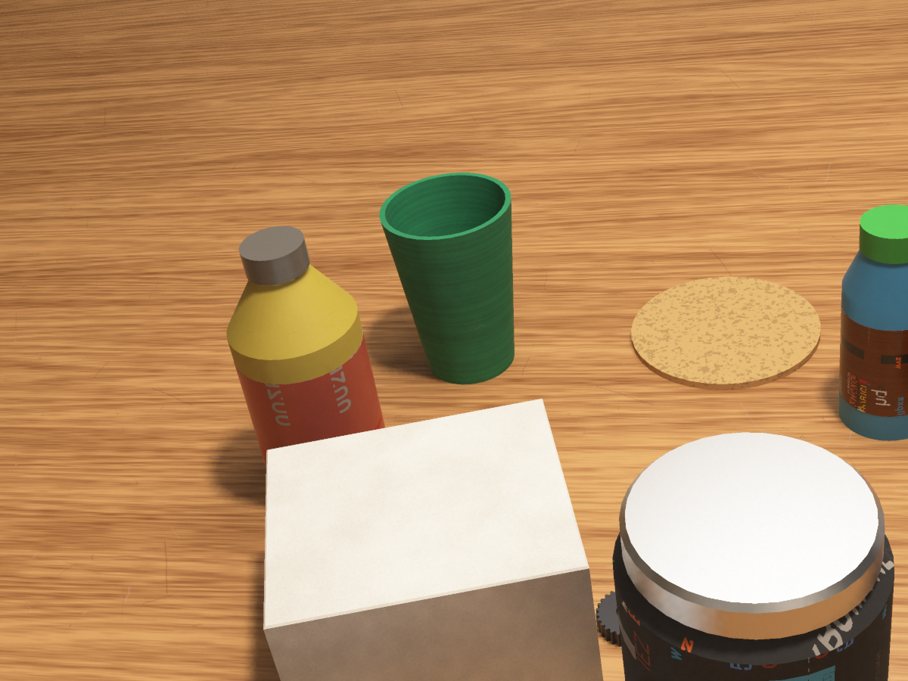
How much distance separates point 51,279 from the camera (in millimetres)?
879

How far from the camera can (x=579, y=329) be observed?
2.424 ft

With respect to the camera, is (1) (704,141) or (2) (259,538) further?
(1) (704,141)

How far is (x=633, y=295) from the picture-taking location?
29.87 inches

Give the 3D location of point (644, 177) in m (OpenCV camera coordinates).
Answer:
(0.128, -0.110, 0.872)

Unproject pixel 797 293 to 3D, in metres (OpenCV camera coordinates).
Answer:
(0.193, -0.026, 0.728)

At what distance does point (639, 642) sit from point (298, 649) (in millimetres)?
149

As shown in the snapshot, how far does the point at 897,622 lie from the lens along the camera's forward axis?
535 mm

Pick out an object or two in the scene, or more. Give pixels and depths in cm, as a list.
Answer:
- box [428, 555]: 50.4 cm
- coaster [726, 333]: 70.8 cm

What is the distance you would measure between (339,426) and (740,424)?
7.93 inches

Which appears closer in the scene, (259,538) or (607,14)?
(259,538)

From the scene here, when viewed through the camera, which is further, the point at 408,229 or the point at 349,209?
the point at 349,209

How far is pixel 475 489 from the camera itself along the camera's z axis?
0.532m

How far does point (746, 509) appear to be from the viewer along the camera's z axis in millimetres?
403

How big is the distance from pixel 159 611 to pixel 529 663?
0.190m

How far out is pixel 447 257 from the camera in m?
0.655

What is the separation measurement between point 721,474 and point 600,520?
0.647 ft

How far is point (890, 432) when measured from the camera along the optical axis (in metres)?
0.621
